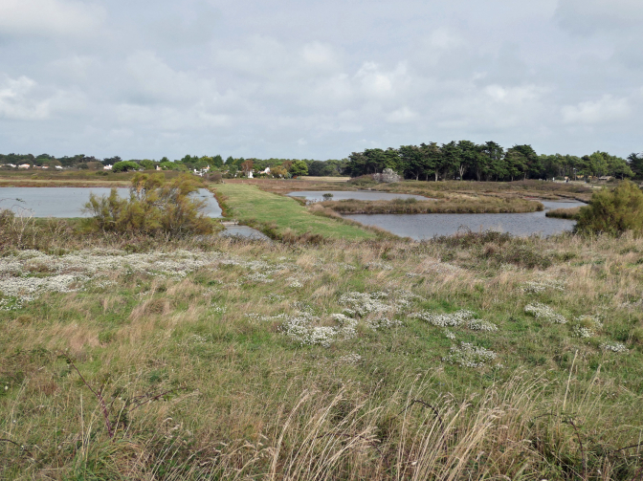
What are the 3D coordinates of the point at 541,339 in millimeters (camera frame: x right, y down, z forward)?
(4331, 1964, 7696)

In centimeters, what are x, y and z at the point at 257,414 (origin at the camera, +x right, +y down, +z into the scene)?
(-69, 189, 430)

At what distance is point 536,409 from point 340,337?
4066 mm

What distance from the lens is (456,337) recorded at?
792 cm

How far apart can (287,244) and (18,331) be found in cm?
1706

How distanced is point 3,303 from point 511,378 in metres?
10.7

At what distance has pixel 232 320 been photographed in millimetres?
8422

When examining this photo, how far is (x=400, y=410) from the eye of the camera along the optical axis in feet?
14.1

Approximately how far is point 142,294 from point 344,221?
30301 millimetres

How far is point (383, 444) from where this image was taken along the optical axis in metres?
3.66

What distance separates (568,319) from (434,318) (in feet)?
10.1

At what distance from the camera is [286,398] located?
15.5 ft

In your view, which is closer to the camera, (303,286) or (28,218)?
(303,286)

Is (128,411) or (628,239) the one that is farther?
(628,239)

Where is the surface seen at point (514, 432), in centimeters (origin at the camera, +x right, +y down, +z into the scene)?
(178, 177, 359)

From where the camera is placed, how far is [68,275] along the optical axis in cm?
1172

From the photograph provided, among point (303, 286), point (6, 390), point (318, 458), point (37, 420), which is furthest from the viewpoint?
point (303, 286)

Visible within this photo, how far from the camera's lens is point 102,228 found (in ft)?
75.3

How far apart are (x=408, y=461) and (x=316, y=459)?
78 cm

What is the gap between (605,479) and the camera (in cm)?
295

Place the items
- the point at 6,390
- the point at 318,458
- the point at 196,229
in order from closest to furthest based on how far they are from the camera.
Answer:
the point at 318,458
the point at 6,390
the point at 196,229

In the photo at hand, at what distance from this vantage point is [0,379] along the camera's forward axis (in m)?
5.66
